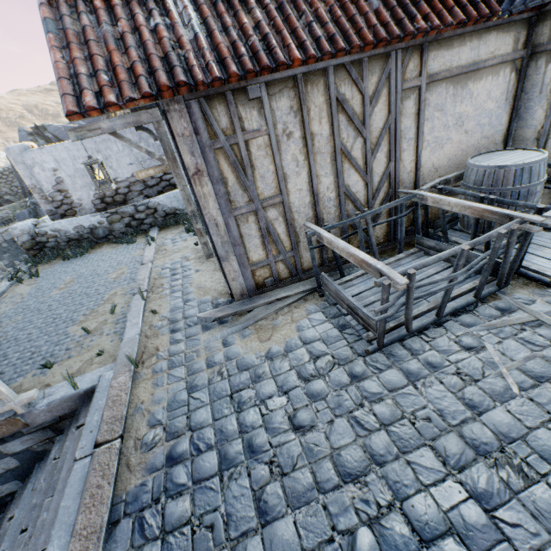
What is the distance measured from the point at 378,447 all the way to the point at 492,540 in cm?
81

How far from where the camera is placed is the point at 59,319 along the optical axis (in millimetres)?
5414

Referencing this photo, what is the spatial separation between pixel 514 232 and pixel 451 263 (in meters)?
1.19

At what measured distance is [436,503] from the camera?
1974mm

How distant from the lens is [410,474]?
2.14 meters

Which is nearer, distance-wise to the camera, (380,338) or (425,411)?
(425,411)

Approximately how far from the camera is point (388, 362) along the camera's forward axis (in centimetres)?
302

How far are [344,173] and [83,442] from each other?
4657mm

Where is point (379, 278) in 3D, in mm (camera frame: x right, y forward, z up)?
(1014, 2693, -29)

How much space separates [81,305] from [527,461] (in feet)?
23.0

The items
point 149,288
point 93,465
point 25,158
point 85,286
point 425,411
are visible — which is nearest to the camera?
point 425,411

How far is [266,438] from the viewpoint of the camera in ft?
8.59

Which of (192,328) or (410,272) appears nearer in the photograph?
(410,272)

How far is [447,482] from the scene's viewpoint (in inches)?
81.0

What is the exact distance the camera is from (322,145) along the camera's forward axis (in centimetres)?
378

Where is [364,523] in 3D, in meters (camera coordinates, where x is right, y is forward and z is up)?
(0.64, 1.97, -1.77)

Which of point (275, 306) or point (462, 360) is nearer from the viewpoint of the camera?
point (462, 360)

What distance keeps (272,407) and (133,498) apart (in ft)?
4.67

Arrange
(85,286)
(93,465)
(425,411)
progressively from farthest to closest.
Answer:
(85,286) > (93,465) > (425,411)

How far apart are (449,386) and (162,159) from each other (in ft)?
18.3

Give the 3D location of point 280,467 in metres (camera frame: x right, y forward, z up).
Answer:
(0.04, 2.38, -1.66)

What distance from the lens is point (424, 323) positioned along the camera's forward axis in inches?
126

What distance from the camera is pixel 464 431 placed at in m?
2.31
